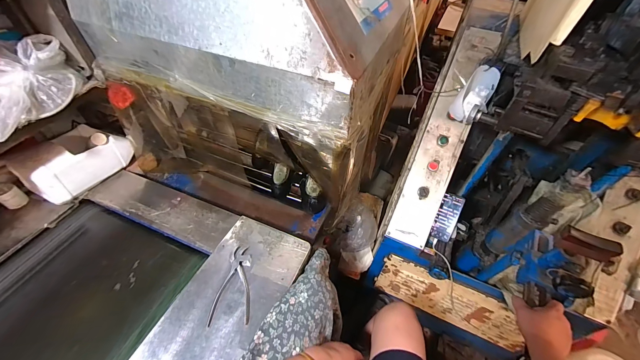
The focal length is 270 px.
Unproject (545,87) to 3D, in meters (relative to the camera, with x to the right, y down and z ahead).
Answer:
(0.485, -0.200, 0.591)

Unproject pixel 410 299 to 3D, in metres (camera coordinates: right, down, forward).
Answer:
(0.360, 0.478, 1.097)

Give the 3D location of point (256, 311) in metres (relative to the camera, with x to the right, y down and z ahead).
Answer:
(-0.144, 0.297, 0.621)

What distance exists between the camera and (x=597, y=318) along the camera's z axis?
2.468ft

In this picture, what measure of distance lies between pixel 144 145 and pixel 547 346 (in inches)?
45.10

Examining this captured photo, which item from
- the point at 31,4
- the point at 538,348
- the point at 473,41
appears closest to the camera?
the point at 538,348

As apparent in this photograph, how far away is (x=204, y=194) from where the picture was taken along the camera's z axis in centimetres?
94.4

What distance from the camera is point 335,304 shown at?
66.8cm

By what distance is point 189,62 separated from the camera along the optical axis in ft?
2.012

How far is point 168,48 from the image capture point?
23.82 inches

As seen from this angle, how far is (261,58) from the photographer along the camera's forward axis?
0.531 meters

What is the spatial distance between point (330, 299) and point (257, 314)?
6.61 inches

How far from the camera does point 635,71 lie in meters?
0.523

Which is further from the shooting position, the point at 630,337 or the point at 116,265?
the point at 630,337

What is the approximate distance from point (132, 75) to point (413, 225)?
35.93 inches

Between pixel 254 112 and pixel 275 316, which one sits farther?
pixel 254 112

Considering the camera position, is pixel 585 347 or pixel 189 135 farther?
pixel 585 347

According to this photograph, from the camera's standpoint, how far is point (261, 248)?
71.9 cm

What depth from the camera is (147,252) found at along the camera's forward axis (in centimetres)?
72.1

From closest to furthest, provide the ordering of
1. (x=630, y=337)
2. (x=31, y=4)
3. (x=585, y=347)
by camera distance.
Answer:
(x=31, y=4) < (x=585, y=347) < (x=630, y=337)

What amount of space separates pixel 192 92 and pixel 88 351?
61.4 centimetres

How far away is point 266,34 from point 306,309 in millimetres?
561

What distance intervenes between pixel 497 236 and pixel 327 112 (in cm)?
63.0
